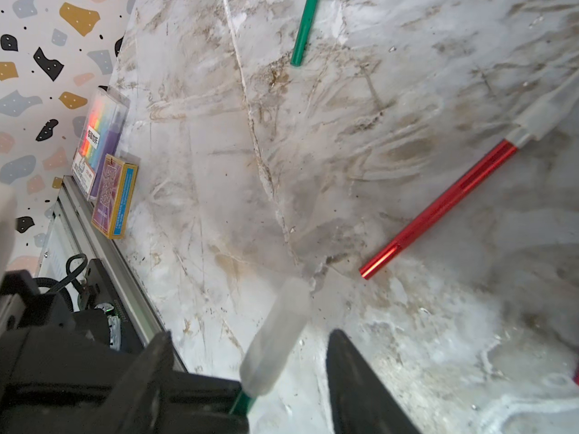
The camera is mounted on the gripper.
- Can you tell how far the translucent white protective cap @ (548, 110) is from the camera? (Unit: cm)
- Roughly 13.0 cm.
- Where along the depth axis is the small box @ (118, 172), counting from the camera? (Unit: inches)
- Close to 14.8 in.
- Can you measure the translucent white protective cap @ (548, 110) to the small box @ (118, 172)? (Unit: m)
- Just about 0.381 m.
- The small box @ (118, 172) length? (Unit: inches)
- 3.5 in.
